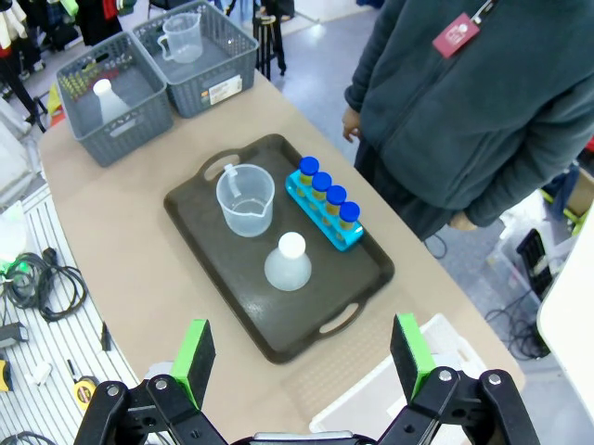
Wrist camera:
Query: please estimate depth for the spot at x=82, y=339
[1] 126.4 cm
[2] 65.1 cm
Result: [2] 65.1 cm
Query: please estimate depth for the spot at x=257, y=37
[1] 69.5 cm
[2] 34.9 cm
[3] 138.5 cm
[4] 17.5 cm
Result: [3] 138.5 cm
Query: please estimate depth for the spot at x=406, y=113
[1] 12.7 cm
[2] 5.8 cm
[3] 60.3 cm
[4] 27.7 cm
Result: [3] 60.3 cm
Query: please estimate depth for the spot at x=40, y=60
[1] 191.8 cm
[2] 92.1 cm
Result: [1] 191.8 cm
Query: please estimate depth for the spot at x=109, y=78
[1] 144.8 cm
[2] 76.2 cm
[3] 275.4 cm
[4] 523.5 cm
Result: [2] 76.2 cm
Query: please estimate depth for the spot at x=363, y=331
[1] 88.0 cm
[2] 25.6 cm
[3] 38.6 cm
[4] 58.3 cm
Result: [4] 58.3 cm
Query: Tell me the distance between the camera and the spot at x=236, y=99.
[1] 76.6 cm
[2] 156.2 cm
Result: [1] 76.6 cm
